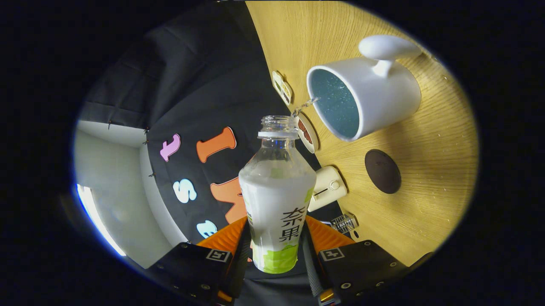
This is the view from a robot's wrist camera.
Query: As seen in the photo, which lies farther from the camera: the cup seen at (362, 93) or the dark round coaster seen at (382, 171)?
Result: the dark round coaster
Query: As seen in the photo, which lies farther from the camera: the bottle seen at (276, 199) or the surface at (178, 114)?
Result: the surface at (178, 114)
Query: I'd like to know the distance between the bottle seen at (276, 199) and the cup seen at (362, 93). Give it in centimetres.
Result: 9.4 cm
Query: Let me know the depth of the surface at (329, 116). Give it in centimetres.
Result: 11.9 cm
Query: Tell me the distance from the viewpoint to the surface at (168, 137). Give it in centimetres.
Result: 93.3 cm
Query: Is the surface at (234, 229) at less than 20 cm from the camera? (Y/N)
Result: Y
